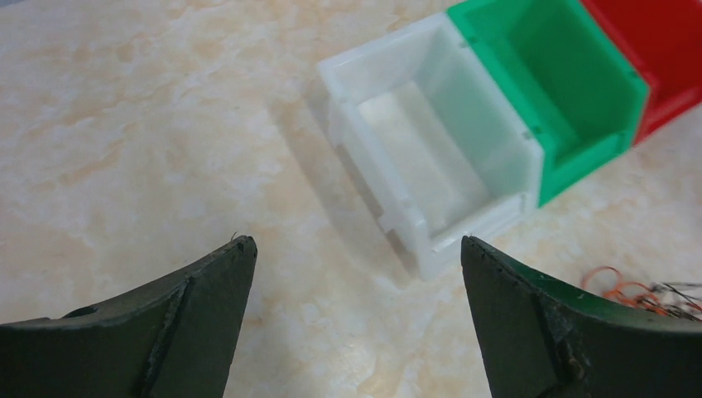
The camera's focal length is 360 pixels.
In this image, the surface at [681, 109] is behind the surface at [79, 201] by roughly 51mm.
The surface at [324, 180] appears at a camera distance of 323mm.
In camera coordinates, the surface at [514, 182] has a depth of 299mm.
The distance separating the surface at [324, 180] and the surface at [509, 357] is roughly 243mm.
